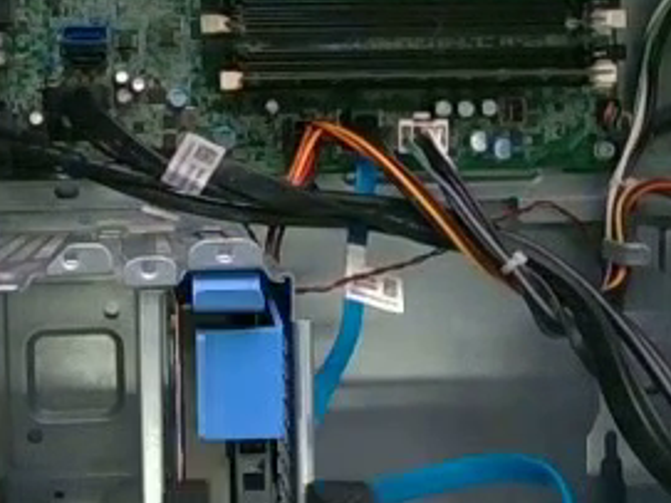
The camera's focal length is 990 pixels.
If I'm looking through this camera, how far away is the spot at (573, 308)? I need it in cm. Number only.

33.7

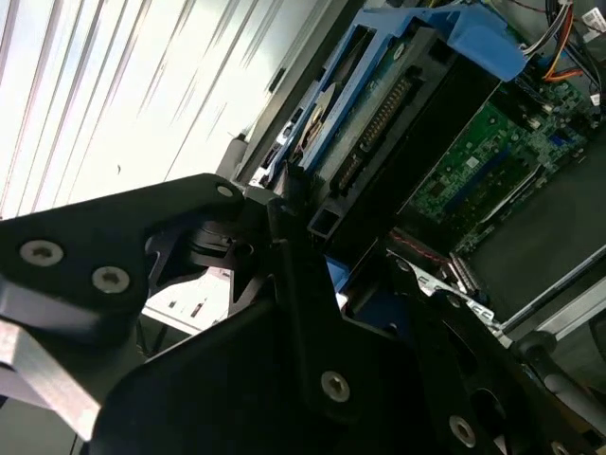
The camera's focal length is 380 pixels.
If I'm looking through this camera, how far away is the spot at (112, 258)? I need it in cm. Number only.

7.1

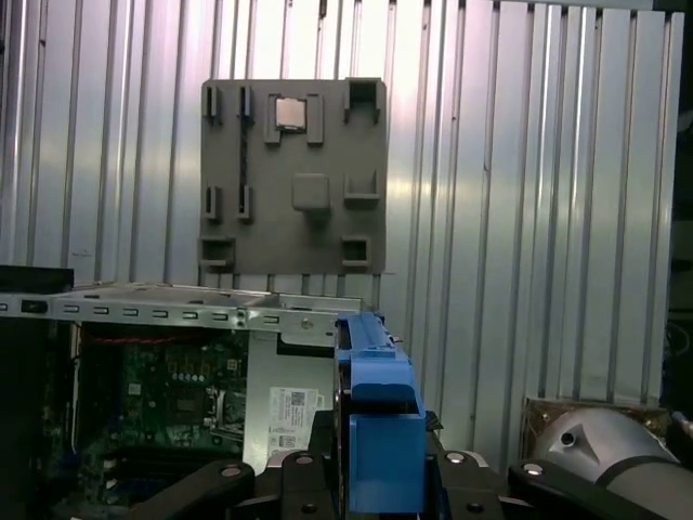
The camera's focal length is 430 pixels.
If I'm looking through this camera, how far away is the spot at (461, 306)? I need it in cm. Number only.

49.2

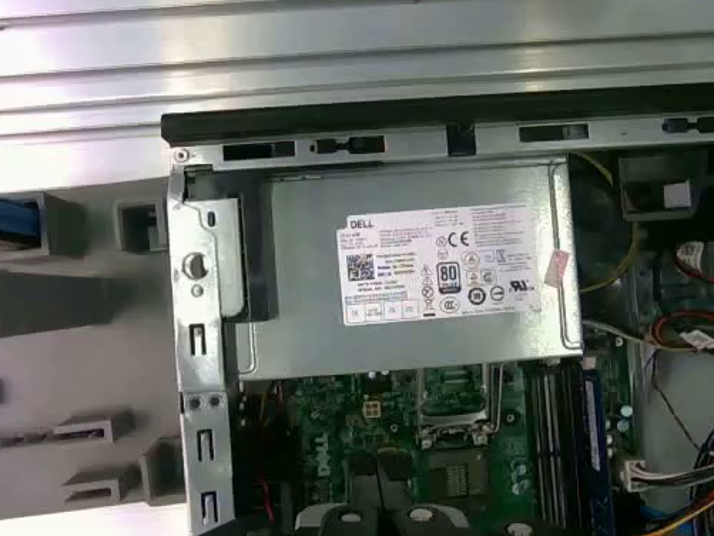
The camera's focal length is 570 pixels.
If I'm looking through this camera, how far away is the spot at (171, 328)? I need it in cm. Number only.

36.5

